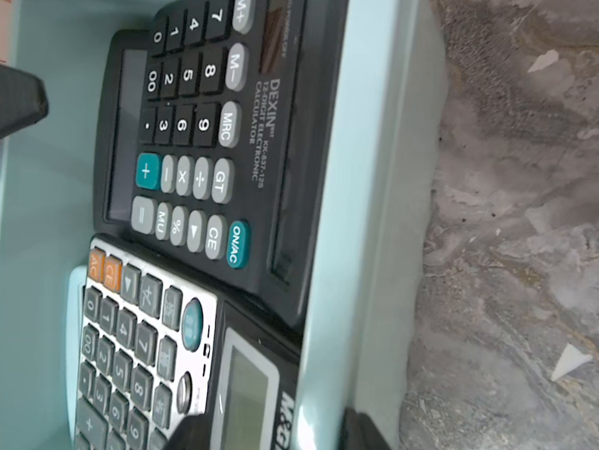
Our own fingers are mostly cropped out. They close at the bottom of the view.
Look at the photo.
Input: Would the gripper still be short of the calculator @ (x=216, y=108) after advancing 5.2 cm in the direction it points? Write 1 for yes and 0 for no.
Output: 1
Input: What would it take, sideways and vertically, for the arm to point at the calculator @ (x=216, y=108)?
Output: 2.7 cm to the left, 5.1 cm up
